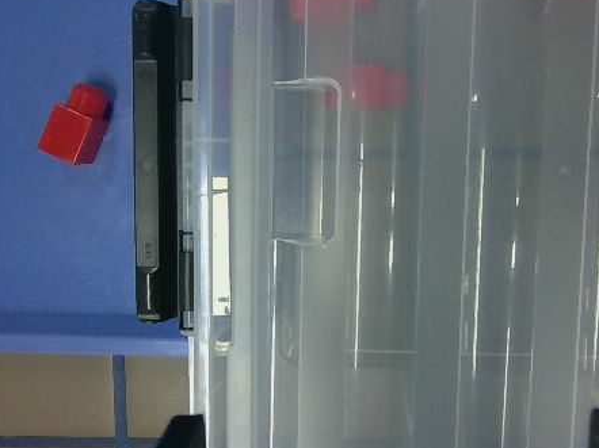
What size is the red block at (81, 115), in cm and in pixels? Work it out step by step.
Actual span ≈ 5.9 cm
Endpoints: (62, 160), (94, 86)
Apparent span = sqrt((94 - 62)^2 + (160 - 86)^2) = 81 px
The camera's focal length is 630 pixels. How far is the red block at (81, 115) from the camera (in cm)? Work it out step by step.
Distance = focal length * actual span / apparent span = 630 * 5.9 / 81 = 45.9 cm
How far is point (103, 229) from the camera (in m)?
0.491
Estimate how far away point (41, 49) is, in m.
0.479
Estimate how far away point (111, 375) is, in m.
0.505
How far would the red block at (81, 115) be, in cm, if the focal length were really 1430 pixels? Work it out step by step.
Distance = focal length * actual span / apparent span = 1430 * 5.9 / 81 = 104.2 cm
